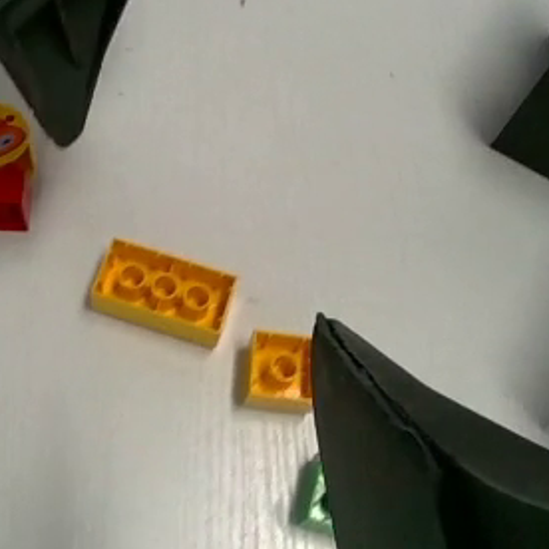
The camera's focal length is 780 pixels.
Q: Is the orange-yellow lego at [166, 293] wider than 0.071m in width?
A: No.
Q: Which side of the image should the orange-yellow lego at [166, 293] move toward to become horizontally centred?
A: Right.
